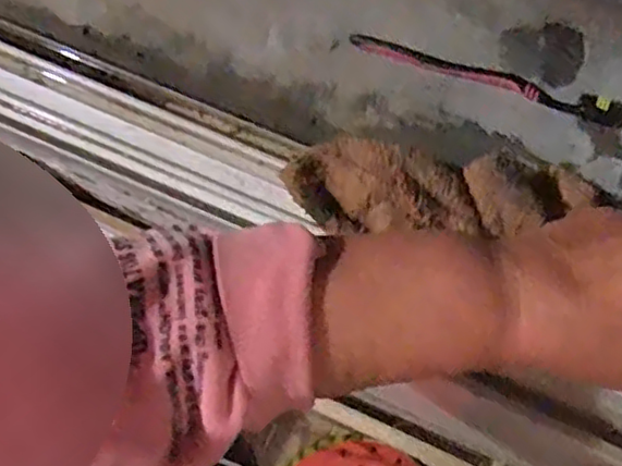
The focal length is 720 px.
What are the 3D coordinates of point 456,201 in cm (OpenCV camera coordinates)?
(8.3, -1.7, 40.0)

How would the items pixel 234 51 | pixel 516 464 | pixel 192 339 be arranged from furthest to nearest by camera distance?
pixel 516 464, pixel 234 51, pixel 192 339

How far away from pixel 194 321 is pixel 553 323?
150mm

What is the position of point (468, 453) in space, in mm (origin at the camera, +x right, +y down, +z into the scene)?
(229, 320, 1008)

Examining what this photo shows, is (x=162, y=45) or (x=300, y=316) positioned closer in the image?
(x=300, y=316)

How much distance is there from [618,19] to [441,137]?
0.477 feet

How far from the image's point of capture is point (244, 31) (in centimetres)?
50.2

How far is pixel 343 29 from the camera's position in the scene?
491 mm

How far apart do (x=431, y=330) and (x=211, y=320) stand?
0.090 meters

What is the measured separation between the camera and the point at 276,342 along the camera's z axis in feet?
0.931

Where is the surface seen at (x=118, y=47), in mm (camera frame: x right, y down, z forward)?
(-123, -120, 497)

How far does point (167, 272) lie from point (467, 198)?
0.625 feet

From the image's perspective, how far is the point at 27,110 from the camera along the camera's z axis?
47.2 cm

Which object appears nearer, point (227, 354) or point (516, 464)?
point (227, 354)

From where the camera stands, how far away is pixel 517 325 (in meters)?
0.300

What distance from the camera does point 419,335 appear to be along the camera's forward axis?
0.297 meters

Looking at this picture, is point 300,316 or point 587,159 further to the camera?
point 587,159

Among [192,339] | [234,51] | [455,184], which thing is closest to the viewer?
[192,339]

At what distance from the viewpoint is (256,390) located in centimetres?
28.9

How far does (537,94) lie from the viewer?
462mm

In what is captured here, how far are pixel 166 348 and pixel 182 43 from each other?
27.9 centimetres

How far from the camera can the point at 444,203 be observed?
1.297ft

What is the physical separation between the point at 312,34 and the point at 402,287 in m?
0.253
